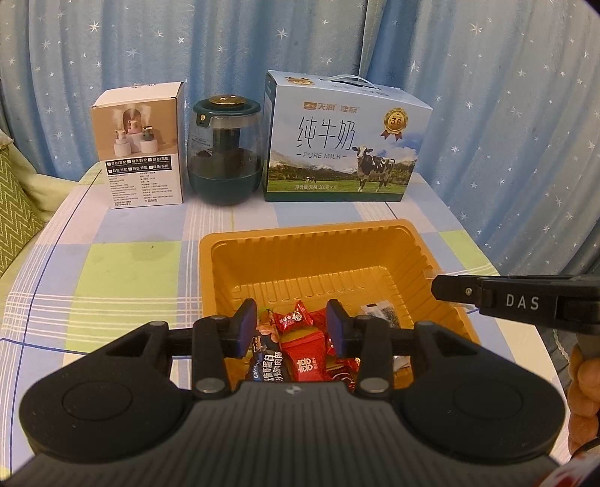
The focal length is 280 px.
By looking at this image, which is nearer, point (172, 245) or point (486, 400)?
point (486, 400)

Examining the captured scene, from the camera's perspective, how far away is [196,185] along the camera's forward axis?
0.418m

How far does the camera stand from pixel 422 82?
0.526 m

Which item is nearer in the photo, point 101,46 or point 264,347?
point 264,347

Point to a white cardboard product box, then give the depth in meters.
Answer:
[140,150], 0.361 meters

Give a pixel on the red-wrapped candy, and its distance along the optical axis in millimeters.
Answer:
(294, 318), 292 millimeters

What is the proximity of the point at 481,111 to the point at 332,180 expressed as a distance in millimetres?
481

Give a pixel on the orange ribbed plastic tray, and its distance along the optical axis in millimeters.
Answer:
(315,240), 328 millimeters

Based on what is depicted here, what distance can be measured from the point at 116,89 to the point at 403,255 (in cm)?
51.0

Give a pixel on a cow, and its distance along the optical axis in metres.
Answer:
(369, 163), 0.463 metres

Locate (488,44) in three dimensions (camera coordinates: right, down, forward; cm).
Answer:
(47.3, -46.6, 42.5)

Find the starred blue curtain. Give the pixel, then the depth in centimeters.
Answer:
(506,112), 52.6 centimeters

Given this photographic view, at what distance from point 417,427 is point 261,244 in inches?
10.86

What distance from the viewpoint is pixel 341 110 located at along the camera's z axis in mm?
388

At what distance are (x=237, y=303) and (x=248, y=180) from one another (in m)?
0.200

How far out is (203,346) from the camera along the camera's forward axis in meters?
0.077

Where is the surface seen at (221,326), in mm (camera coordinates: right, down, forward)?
(-26, 32, 95)

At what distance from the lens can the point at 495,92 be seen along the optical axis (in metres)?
0.502

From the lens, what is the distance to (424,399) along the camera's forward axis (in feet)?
0.165

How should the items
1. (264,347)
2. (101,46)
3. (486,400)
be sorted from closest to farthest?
(486,400) < (264,347) < (101,46)

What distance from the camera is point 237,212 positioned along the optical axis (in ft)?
1.461

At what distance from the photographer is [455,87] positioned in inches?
20.74

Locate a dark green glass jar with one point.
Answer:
(224, 150)
